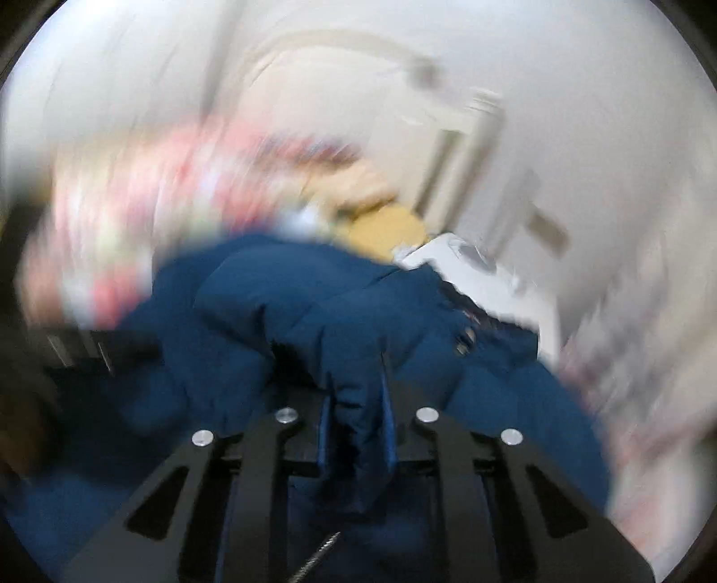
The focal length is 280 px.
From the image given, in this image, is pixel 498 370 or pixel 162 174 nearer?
pixel 498 370

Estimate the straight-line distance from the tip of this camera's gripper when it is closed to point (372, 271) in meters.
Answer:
0.170

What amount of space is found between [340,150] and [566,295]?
96.4 cm

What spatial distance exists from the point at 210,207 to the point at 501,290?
2.493 feet

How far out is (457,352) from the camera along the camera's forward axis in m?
0.243

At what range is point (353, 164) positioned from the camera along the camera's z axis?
89.4 cm

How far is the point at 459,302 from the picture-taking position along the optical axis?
1.009 feet

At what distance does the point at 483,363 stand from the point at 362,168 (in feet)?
2.733

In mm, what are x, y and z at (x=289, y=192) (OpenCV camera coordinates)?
(-109, -157, 398)

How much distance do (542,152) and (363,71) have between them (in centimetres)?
74.3

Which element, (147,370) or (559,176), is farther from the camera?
(559,176)

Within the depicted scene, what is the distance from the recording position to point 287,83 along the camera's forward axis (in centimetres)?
102.4

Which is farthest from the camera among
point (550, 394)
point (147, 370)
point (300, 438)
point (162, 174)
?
point (162, 174)

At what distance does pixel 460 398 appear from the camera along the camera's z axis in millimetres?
206

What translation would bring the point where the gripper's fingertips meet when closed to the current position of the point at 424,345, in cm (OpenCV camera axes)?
(5.3, 0.6, 9.5)

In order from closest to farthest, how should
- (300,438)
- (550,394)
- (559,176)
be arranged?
(300,438) → (550,394) → (559,176)

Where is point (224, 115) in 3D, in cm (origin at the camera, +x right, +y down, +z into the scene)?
(-84.3, -110.1, 129.6)

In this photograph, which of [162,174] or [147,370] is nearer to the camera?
[147,370]

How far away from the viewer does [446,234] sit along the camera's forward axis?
3.155 feet

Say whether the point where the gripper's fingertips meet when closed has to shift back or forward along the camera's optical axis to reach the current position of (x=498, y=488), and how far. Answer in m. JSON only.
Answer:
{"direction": "back", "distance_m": 0.076}

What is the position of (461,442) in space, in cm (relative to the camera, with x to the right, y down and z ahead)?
(2.9, 4.3, 6.7)

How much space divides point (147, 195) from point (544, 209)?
104.5cm

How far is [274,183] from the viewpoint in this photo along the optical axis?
0.387 meters

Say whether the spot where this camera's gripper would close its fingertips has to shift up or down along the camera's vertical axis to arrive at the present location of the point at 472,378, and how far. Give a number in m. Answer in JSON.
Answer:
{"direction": "down", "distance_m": 0.038}

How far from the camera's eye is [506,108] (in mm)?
675

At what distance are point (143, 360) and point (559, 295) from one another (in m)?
1.118

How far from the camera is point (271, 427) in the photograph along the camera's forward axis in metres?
0.075
